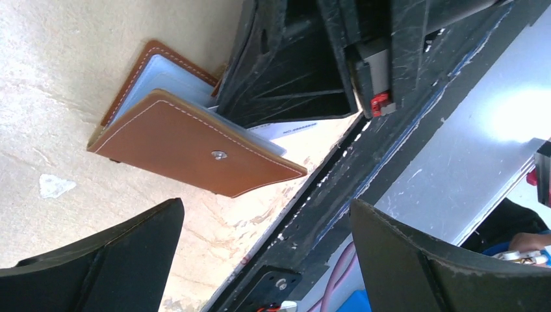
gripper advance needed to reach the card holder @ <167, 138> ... 2.4 centimetres
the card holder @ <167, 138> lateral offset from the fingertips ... 5.1 centimetres to the left
